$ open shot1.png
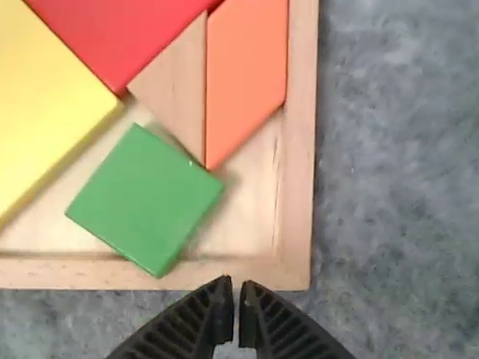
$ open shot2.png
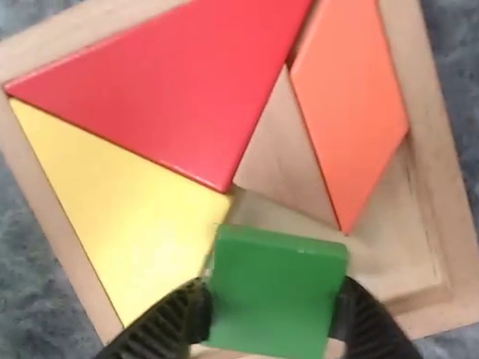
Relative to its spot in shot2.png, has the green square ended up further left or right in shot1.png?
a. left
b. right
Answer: a. left
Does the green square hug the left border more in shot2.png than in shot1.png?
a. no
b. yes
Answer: a. no
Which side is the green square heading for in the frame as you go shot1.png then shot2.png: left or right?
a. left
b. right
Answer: b. right
